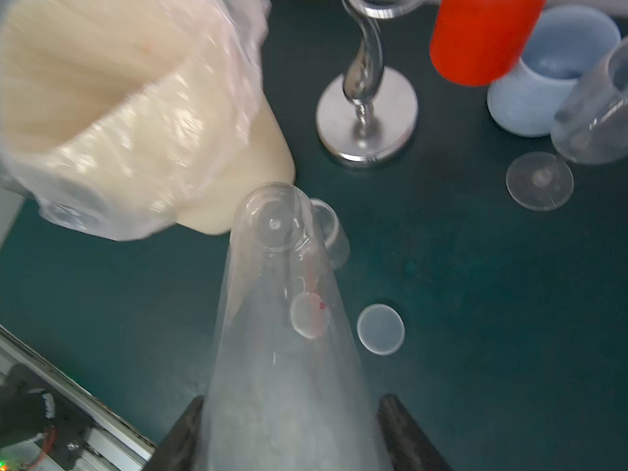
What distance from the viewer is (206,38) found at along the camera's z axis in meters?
0.211

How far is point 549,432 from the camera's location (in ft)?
1.098

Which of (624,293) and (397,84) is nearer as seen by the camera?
(624,293)

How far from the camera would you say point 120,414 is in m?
0.431

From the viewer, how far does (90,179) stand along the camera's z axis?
0.741 ft

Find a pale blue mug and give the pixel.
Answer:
[552,69]

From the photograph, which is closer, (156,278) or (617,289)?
(617,289)

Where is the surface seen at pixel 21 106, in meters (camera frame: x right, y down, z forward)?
(-0.252, -0.103, 0.245)

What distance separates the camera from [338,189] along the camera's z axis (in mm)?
454

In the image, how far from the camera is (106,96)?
1.105 ft

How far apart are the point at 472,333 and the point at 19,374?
0.690m

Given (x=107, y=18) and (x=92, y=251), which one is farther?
(x=92, y=251)

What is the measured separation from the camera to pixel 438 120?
0.451 m

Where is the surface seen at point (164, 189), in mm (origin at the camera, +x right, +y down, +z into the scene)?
(-131, -37, 257)

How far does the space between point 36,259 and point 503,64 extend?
77.4cm

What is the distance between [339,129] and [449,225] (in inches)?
7.73

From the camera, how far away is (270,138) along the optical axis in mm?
339

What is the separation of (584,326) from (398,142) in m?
0.286
